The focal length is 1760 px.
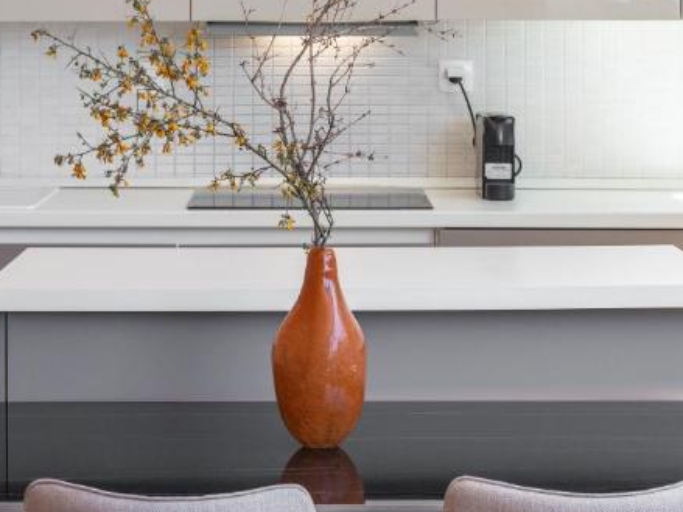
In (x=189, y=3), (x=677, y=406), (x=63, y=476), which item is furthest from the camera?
(x=189, y=3)

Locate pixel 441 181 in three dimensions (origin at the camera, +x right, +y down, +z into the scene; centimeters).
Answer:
(30, -22, 524)

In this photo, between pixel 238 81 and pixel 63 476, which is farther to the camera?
pixel 238 81

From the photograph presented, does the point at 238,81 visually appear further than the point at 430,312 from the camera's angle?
Yes

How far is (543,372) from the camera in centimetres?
306

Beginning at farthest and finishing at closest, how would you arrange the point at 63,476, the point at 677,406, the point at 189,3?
the point at 189,3
the point at 677,406
the point at 63,476

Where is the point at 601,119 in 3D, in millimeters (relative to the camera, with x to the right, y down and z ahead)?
(768, -404, 5203)

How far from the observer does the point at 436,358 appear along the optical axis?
120 inches

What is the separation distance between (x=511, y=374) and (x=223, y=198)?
193cm

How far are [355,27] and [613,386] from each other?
7.04 ft

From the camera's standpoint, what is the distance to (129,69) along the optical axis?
5.32 metres

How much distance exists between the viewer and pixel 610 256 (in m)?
3.38

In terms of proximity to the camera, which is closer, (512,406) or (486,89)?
(512,406)

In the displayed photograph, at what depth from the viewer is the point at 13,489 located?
2398mm

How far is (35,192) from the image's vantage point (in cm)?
502

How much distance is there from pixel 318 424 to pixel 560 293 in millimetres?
567

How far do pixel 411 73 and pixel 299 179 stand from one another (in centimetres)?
257

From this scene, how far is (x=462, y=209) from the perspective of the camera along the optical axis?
4664 millimetres

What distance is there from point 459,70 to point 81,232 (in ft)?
4.12

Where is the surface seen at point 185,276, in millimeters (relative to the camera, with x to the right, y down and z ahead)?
(-273, 36, 3093)

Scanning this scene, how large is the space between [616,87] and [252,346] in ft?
8.11

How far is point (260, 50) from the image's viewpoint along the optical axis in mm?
5179

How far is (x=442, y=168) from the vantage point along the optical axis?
5245mm
